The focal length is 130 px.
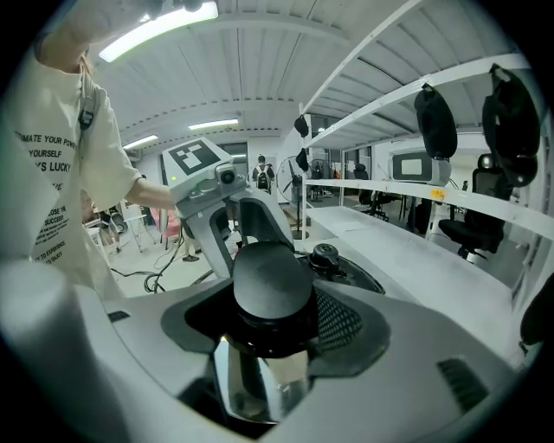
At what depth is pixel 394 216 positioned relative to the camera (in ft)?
7.10

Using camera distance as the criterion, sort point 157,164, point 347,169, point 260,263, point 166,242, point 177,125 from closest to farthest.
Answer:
point 260,263
point 166,242
point 177,125
point 157,164
point 347,169

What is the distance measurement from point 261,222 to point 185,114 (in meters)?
3.86

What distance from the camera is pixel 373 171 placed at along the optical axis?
197.93 inches

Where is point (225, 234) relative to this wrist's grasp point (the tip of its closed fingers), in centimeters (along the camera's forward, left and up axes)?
(8.8, 6.9, 2.9)

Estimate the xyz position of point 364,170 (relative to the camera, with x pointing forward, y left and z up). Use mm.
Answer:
(2333, -1884, 1012)

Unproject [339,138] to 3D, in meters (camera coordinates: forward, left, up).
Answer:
(1.017, -0.595, 0.737)

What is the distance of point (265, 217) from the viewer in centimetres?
17.0

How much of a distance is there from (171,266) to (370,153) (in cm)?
775.3

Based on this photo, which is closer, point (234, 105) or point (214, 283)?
point (214, 283)

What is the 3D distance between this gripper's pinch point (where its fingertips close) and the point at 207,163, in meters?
0.15

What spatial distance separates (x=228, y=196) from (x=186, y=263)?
209.2 cm

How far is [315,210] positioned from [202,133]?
471.8 centimetres

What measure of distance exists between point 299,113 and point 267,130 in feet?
11.23

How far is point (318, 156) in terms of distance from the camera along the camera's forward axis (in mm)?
4758

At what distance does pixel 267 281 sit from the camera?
0.286 ft

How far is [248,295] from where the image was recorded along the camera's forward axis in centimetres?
7.7

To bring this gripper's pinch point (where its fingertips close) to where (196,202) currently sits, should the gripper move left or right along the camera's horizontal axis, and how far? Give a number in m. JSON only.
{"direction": "left", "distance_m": 0.087}

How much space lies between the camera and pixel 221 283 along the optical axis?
79 millimetres

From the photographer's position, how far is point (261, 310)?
6.8cm

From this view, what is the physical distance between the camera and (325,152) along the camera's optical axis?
4.77 m

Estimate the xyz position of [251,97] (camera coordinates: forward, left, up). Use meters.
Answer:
(2.159, 0.491, 2.561)

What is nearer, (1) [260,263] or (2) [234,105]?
(1) [260,263]

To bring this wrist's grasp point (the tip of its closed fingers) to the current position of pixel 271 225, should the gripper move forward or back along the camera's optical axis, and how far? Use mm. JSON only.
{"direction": "forward", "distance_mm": 54}

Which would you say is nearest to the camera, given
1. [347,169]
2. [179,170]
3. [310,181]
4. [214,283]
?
[214,283]

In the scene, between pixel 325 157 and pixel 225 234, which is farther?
pixel 325 157

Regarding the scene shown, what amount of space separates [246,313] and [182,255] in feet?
7.92
